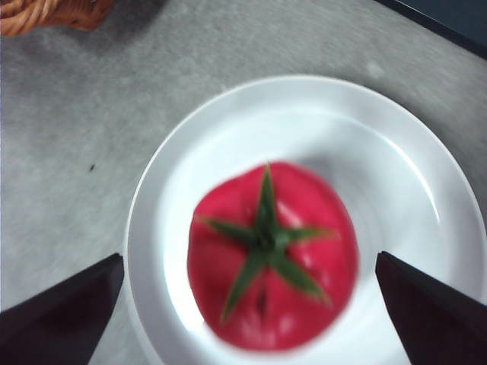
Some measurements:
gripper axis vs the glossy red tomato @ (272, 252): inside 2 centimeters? Yep
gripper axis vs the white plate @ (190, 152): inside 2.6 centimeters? Nope
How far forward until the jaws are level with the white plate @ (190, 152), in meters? Around 0.094 meters forward.
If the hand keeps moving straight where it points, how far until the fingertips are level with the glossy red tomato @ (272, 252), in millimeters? About 11 millimeters.
